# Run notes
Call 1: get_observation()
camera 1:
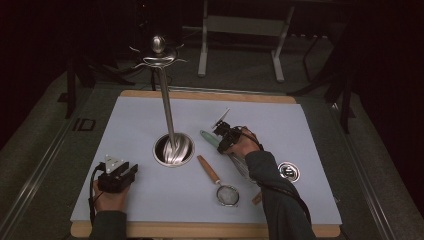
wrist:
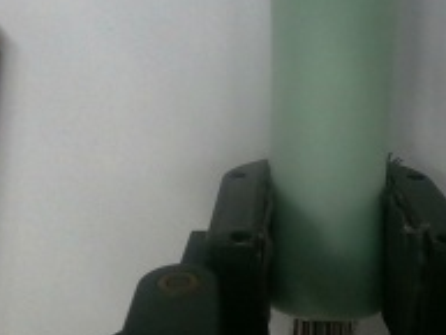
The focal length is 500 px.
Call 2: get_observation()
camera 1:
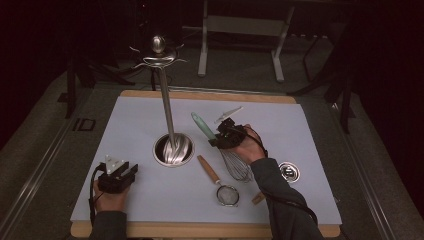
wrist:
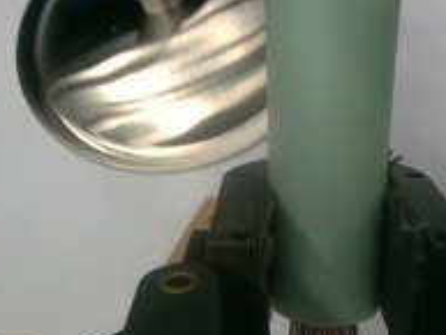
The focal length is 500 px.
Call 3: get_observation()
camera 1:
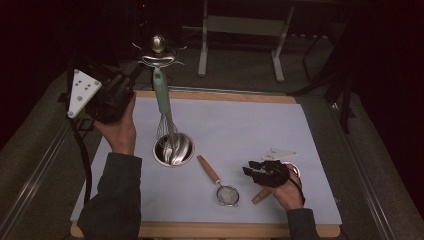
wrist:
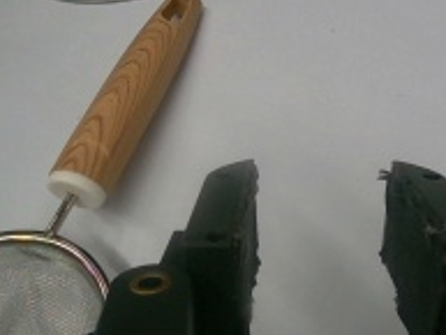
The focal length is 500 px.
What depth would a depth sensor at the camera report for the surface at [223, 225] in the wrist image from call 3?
~8.1 cm
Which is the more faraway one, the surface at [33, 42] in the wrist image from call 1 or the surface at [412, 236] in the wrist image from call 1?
the surface at [33, 42] in the wrist image from call 1
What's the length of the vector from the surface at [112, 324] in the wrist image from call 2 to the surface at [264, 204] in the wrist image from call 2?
~12.8 cm
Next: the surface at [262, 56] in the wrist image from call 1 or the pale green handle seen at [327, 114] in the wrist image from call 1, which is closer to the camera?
the pale green handle seen at [327, 114] in the wrist image from call 1
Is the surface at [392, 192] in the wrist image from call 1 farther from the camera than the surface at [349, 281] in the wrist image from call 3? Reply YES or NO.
NO
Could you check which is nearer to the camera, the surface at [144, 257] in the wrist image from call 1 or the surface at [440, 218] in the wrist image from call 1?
the surface at [440, 218] in the wrist image from call 1
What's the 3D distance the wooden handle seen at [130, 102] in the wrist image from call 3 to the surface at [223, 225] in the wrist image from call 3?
~12.4 cm
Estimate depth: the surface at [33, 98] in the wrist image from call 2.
~23.6 cm
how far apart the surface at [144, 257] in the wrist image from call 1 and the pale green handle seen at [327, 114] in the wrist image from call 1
~5.7 cm
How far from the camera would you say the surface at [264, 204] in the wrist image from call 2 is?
~8.8 cm
